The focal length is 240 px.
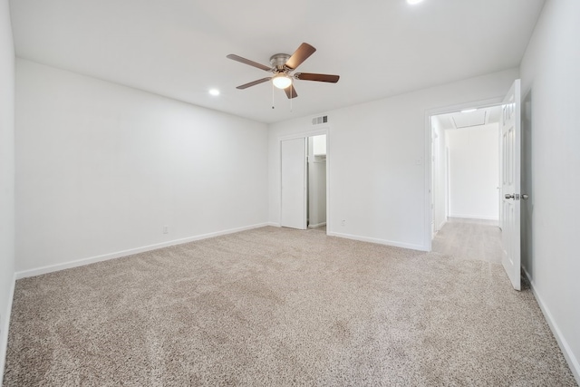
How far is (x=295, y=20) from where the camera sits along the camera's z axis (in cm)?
213

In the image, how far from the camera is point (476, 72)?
318 cm

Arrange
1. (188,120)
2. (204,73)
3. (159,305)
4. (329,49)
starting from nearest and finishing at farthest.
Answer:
(159,305) → (329,49) → (204,73) → (188,120)

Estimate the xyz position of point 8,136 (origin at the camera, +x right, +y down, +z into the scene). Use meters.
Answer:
(-2.49, -0.50, 2.10)

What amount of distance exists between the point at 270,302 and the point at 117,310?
132cm

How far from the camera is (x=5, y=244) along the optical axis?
1.87m

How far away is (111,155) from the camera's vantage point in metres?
3.41

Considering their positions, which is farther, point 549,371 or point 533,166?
point 533,166

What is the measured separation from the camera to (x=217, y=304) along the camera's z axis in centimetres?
216

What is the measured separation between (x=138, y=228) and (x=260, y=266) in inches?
83.1

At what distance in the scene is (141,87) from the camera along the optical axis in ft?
11.8

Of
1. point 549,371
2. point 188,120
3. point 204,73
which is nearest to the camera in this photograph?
point 549,371

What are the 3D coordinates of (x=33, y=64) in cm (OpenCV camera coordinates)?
(-304, -153, 282)

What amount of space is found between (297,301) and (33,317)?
2174mm

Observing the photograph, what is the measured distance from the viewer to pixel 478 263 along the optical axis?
3180 mm

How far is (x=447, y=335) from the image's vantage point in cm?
169

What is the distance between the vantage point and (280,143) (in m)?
5.76

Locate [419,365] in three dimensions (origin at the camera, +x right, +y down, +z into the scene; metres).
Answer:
(0.77, 1.03, 1.42)

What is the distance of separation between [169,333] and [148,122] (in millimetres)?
3304

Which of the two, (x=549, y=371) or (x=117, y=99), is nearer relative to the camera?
(x=549, y=371)

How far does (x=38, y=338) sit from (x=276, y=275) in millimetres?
1962

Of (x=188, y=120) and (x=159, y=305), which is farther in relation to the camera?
(x=188, y=120)

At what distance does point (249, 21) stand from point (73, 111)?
2.67m
